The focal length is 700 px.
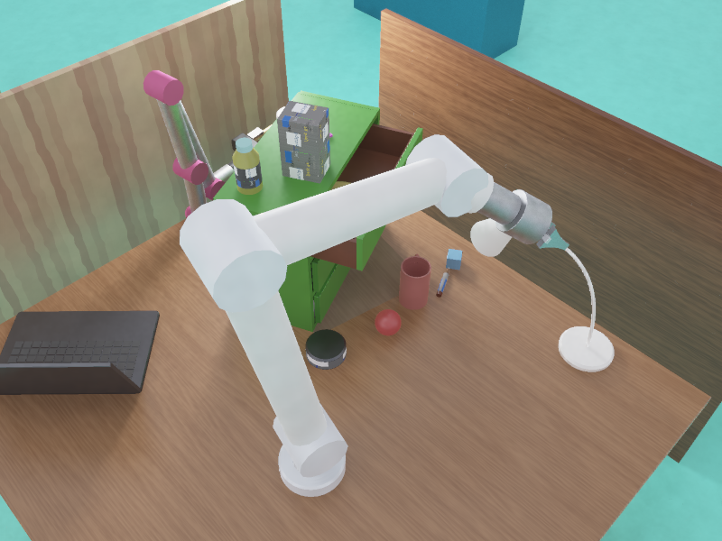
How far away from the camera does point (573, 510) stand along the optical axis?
1249 millimetres

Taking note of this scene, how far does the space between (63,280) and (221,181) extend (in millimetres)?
469

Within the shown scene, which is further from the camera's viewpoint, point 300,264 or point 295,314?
point 295,314

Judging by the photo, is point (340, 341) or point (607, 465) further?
point (340, 341)

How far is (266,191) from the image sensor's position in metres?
1.356

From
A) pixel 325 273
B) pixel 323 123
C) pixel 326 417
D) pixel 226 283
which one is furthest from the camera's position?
pixel 325 273

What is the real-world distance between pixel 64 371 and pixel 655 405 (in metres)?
1.129

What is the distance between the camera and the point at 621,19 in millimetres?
3764

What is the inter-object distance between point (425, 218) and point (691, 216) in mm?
609

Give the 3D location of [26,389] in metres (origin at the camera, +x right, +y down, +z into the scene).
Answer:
(-0.652, 0.231, 1.369)

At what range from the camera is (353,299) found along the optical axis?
1585mm

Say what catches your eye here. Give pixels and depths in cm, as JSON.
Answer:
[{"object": "cube", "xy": [454, 259], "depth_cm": 162.9}, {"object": "bottle", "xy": [247, 168], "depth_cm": 130.3}]

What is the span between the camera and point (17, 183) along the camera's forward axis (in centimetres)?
152.4

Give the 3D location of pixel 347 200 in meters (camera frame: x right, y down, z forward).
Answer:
(-0.017, -0.093, 0.937)

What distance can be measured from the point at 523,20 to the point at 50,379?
3234 mm

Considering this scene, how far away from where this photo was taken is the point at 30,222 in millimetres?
1599

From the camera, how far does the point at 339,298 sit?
5.213 ft

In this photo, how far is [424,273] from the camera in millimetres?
1556
